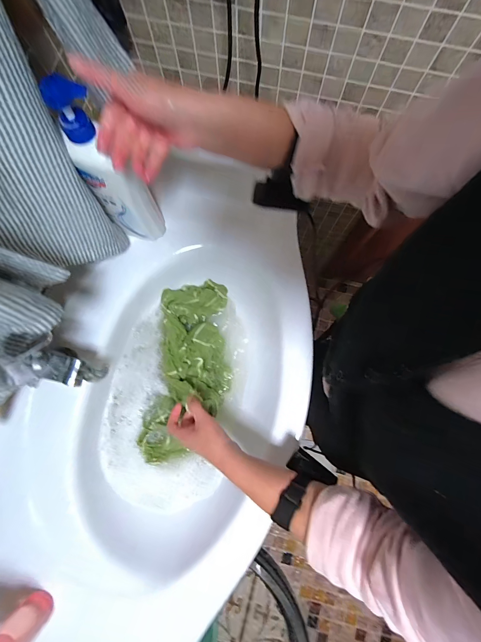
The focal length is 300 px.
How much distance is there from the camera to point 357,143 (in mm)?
317

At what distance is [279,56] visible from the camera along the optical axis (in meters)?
0.537

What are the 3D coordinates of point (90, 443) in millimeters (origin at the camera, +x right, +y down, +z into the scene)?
(-301, 245, 607)

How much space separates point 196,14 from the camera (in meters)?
0.511

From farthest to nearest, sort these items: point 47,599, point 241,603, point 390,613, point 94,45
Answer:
point 241,603 → point 47,599 → point 94,45 → point 390,613

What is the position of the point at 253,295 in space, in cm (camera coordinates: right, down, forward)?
(2.8, -5.3, 62.5)

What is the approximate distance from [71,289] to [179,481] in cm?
41.9

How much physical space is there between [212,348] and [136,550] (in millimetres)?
379

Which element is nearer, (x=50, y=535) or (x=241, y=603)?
(x=50, y=535)

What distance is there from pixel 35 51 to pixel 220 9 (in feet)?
0.974

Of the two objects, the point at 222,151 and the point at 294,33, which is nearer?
the point at 222,151

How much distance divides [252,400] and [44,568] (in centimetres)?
43.9

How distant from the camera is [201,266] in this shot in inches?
24.68

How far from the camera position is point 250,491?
40.0 centimetres

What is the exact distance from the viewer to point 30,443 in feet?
1.887

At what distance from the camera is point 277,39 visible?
0.513 metres

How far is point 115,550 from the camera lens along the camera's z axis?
52.2 centimetres

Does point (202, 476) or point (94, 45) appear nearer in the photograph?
point (94, 45)

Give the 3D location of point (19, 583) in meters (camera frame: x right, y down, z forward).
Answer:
(-0.359, 0.426, 0.490)

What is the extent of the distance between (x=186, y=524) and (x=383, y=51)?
0.880 m

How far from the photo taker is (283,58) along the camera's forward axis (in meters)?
0.540

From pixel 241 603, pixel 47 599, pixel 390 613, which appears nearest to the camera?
pixel 390 613

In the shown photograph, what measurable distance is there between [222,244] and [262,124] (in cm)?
30.6
